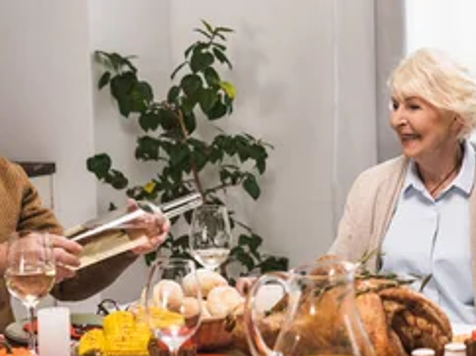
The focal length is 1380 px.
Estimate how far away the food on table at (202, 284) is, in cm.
249.0
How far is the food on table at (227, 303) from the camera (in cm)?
245.3
